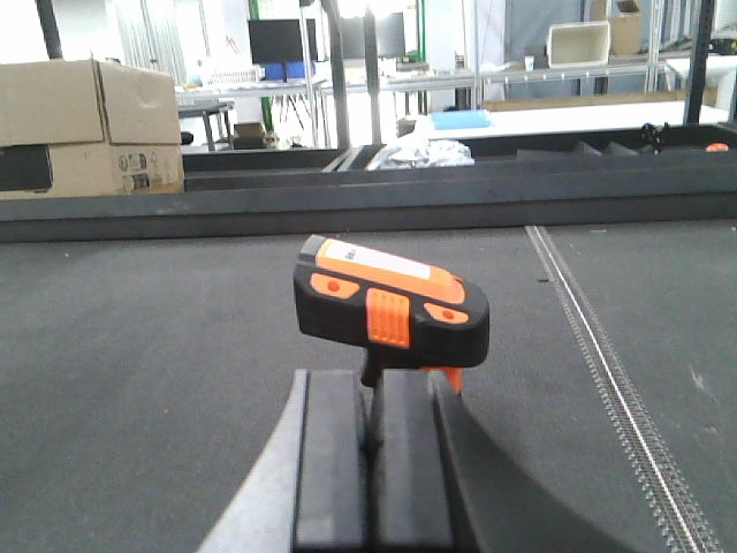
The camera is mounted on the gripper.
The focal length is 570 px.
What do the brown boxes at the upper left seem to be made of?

They seem to be made of cardboard.

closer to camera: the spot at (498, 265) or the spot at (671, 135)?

spot at (498, 265)

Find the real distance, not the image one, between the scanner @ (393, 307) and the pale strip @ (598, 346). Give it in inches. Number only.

13.2

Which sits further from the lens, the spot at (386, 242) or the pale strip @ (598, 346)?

spot at (386, 242)

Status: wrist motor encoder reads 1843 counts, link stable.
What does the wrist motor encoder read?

1843 counts

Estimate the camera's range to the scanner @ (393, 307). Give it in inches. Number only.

11.0

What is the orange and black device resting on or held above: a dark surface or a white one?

A dark surface

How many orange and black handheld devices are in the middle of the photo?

Just one

